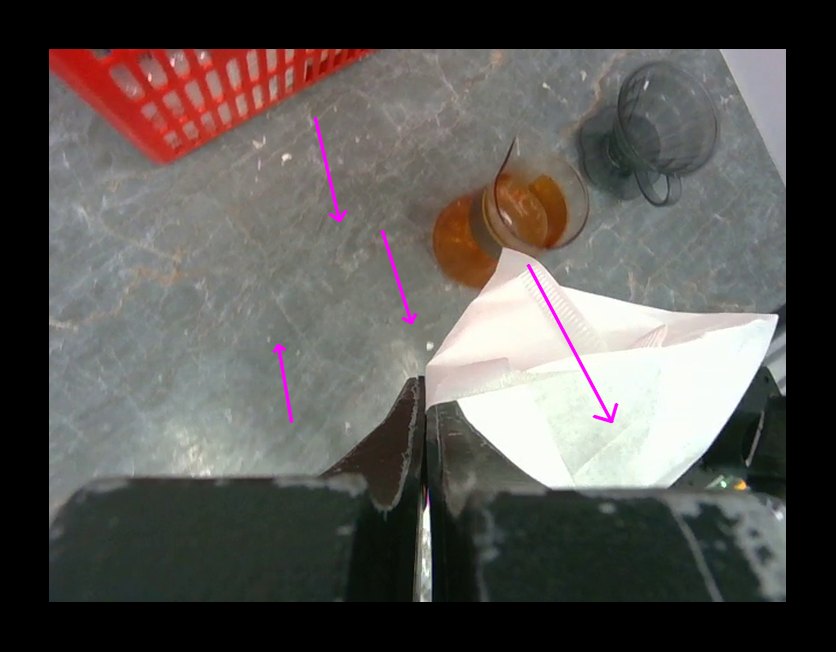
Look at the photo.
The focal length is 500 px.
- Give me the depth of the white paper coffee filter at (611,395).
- 153 millimetres
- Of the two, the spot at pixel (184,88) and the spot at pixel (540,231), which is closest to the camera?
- the spot at pixel (184,88)
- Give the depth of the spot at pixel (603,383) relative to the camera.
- 151 millimetres
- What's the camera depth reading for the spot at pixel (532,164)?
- 353 millimetres
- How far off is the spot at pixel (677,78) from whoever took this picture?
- 437 millimetres
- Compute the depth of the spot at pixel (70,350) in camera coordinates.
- 378 millimetres
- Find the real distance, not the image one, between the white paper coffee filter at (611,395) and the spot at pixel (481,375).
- 47 millimetres
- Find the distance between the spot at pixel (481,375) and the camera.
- 135 millimetres
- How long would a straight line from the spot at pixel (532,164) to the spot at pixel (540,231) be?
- 48 millimetres
